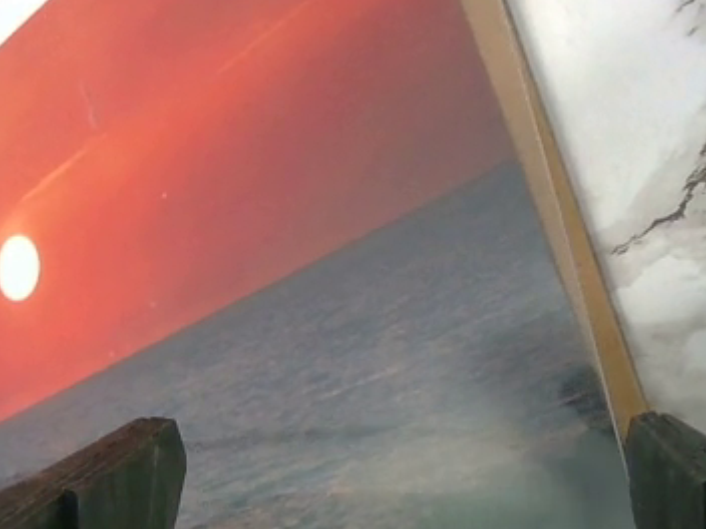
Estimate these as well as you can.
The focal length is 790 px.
pixel 428,413 distance from viewpoint: 20.5 cm
measured distance pixel 315,103 to pixel 37,117: 12.9 cm
nearer to lens (pixel 37,117 / pixel 494,459): Pixel 494,459
pixel 478,209 → pixel 402,331 length: 3.9 cm
distance from camera to pixel 402,331: 21.1 cm
range to pixel 97,227: 28.4 cm
